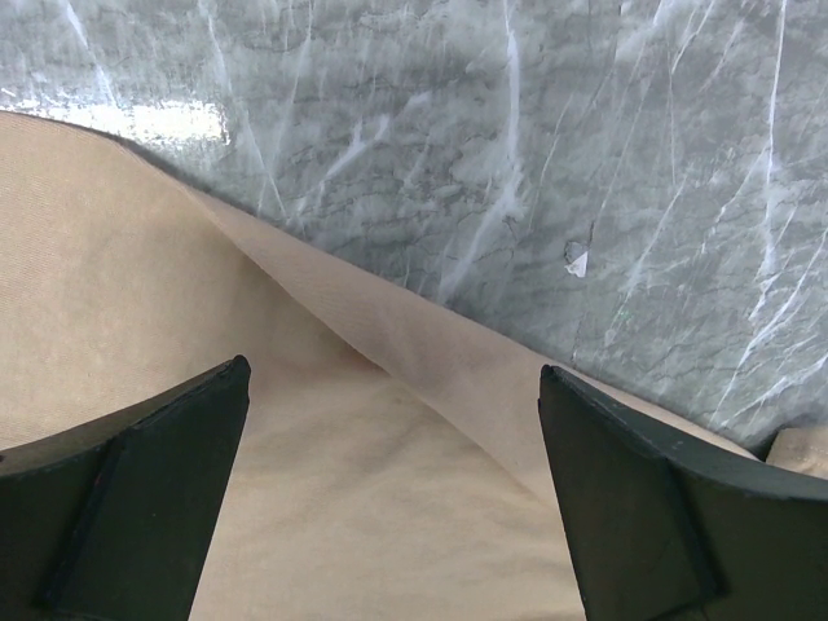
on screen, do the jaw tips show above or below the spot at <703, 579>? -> above
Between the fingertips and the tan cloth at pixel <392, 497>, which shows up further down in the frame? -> the tan cloth at pixel <392, 497>
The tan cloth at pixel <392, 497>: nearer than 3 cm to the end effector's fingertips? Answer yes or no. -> no
